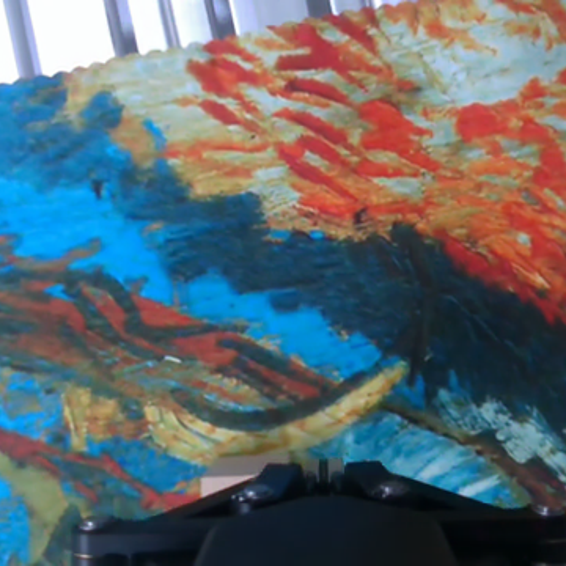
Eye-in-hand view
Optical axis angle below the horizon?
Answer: 85 deg
